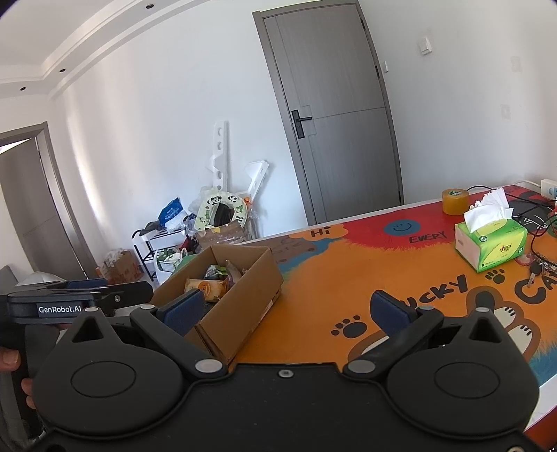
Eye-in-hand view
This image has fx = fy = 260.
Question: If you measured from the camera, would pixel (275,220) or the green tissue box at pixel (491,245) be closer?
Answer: The green tissue box at pixel (491,245) is in front.

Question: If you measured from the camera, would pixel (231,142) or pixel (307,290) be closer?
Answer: Pixel (307,290) is in front.

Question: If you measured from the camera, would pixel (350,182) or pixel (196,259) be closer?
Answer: Pixel (196,259) is in front.

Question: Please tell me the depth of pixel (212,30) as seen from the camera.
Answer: 1.60 m from the camera.

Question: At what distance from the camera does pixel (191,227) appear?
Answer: Approximately 1.93 m.

